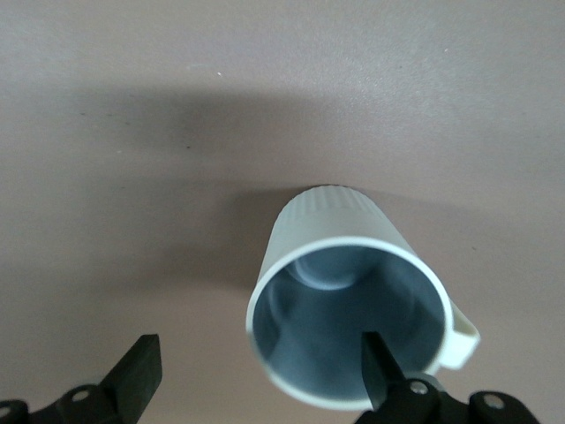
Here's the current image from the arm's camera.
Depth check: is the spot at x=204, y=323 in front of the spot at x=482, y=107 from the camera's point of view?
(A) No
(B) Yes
A
